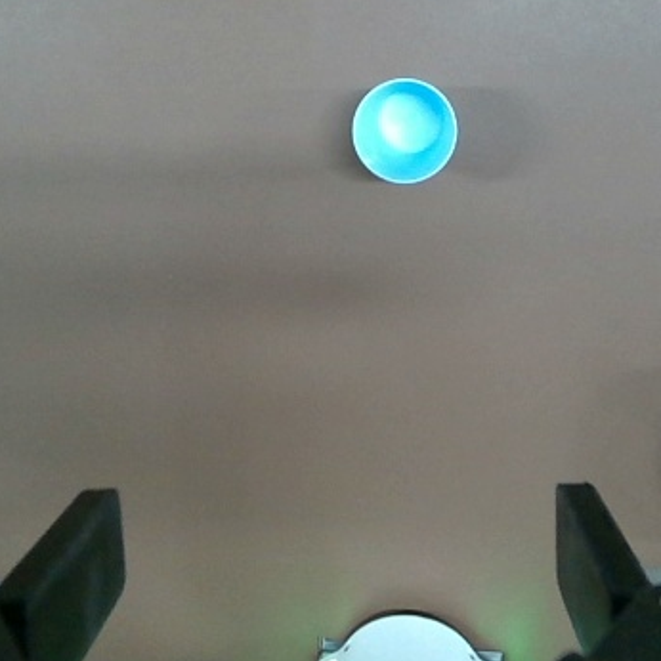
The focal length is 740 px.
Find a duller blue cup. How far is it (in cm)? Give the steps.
Position in the image: (405, 127)
Opposite edges: (352, 130), (457, 130)
Size in the image = 457 - 352 = 105 px
Physical size ~ 8.4 cm
Distance from the camera = focal length * physical size / size in the image = 740 * 8.4 / 105 = 59.2 cm
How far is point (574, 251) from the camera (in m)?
0.63
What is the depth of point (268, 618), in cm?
75.1
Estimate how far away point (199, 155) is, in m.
0.64
